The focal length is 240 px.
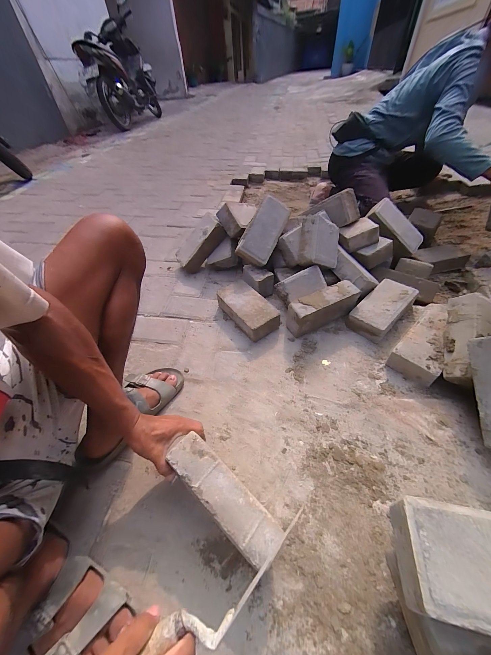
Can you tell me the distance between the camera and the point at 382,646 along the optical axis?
1.115 ft

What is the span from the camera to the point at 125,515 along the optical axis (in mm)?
450

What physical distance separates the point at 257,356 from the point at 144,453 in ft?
1.231

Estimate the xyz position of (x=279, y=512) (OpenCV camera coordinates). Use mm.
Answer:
(63, 345, 450)

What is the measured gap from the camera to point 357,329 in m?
0.691

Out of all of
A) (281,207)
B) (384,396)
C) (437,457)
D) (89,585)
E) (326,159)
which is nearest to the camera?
(89,585)

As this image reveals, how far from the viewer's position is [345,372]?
0.636 meters

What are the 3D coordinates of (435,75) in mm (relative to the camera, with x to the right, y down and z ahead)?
(690, -913, 874)

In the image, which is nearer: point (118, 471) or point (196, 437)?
point (196, 437)

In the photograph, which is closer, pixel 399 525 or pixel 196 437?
pixel 399 525

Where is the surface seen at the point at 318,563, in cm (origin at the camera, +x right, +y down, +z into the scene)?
(12.3, 39.4, 40.1)

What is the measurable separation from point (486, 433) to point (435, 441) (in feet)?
0.274

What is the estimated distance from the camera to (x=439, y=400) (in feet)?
1.819

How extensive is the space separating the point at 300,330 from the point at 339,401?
213 millimetres

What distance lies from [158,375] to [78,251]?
1.142 feet

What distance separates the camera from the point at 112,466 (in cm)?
49.8

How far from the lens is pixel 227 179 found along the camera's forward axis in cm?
162.2

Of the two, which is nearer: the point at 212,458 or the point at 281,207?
the point at 212,458

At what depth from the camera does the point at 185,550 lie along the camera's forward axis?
0.421 metres

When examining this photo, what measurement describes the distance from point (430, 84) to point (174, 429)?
1432mm

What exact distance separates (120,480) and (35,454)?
0.200 metres

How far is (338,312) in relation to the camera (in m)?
0.708

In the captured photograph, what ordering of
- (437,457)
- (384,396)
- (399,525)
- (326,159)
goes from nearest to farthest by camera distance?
1. (399,525)
2. (437,457)
3. (384,396)
4. (326,159)
